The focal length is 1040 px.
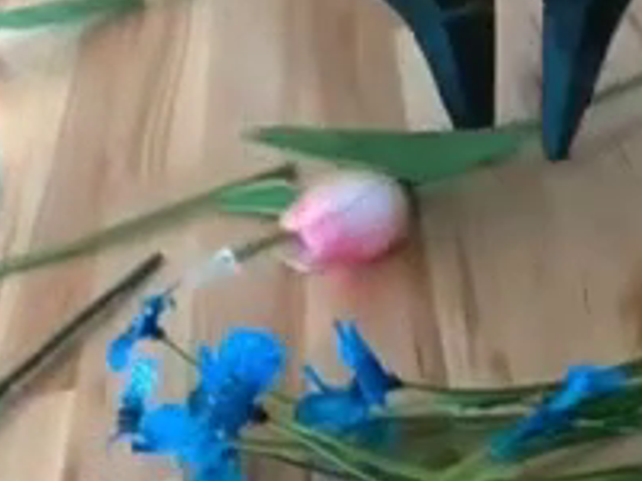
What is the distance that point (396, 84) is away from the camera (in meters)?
0.45

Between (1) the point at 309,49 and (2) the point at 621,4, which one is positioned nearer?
(2) the point at 621,4

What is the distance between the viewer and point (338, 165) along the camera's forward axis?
16.40 inches

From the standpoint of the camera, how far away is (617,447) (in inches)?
11.46

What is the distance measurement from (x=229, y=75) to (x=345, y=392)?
22.7 centimetres

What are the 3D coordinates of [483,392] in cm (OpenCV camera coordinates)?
(4.7, 4.6, 31.3)

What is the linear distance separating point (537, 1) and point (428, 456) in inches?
9.32

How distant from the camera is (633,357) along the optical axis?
313 millimetres

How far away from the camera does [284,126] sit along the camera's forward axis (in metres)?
0.45

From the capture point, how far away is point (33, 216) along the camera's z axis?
1.498 feet

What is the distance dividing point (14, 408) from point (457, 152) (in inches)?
7.30

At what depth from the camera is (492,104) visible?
402mm

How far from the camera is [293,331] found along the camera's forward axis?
359 millimetres

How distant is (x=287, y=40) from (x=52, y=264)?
0.16m

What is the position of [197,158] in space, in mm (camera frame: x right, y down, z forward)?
(-55, -34, 452)
